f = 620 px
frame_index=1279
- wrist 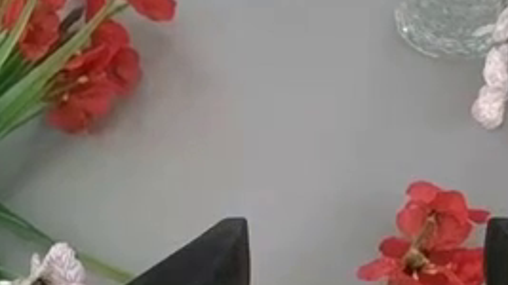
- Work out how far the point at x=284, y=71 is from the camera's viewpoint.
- The depth is 32.1 centimetres.
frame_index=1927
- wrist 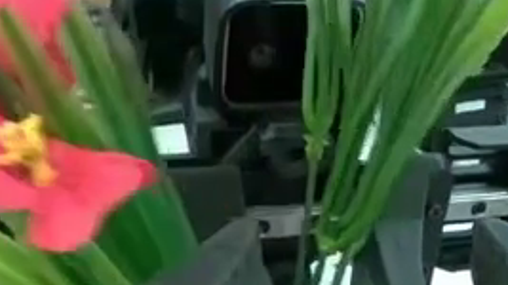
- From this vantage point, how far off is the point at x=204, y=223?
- 19.3 centimetres or so.
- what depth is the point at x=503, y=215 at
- Approximately 21.0 centimetres.
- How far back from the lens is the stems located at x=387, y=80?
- Around 14.1 centimetres.
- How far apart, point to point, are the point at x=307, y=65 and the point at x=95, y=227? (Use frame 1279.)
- About 13.1 centimetres, straight-line.
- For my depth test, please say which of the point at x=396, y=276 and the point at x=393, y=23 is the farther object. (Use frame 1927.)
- The point at x=396, y=276 is deeper.
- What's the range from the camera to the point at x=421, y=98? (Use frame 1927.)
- Its depth is about 14.0 centimetres.
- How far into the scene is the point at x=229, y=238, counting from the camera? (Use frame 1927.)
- That's 9.8 centimetres.
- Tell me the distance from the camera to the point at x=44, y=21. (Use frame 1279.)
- The camera is 28.3 centimetres from the point at x=44, y=21.
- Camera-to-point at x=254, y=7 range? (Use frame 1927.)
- Maybe 17.6 centimetres.
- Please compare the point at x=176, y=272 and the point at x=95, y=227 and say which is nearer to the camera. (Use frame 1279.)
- The point at x=176, y=272, by the look of it.
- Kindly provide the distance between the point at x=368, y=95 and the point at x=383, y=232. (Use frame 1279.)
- Around 7.6 centimetres, point to point.
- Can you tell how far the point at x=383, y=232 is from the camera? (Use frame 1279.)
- Looks like 26.0 centimetres.
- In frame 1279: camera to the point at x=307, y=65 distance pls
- It's roughly 32.1 centimetres from the lens.
